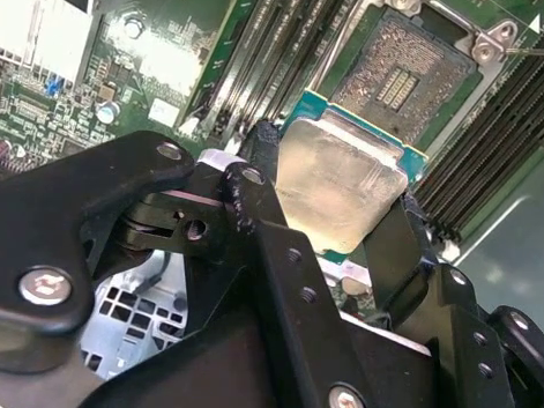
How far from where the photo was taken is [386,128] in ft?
0.750

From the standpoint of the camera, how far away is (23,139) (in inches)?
9.85

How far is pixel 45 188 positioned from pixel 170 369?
0.122 feet

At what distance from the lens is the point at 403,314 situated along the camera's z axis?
11.9 centimetres

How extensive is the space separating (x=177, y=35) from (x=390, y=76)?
0.332 ft

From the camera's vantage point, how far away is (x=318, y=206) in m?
0.148

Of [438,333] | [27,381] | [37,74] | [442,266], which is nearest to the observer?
[27,381]

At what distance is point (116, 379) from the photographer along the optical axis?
61 mm

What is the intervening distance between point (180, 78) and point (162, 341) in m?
0.169

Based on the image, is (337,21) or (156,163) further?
(337,21)

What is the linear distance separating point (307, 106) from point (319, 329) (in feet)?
0.257

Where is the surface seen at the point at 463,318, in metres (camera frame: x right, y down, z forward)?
(0.041, 0.024, 0.095)

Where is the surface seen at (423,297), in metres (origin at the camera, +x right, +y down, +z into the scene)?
(0.039, 0.024, 0.115)

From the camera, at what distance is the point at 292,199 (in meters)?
0.148

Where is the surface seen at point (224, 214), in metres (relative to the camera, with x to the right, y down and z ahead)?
(-0.011, 0.002, 0.107)

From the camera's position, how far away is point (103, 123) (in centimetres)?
24.2

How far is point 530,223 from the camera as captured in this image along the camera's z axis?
0.227 m

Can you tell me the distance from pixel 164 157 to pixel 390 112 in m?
0.151

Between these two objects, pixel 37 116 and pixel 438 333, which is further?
pixel 37 116

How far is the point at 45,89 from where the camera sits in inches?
9.18

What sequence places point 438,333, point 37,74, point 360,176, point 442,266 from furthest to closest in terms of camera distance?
1. point 37,74
2. point 360,176
3. point 442,266
4. point 438,333

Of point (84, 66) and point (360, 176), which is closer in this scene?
point (360, 176)

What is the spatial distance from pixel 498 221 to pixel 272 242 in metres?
0.208
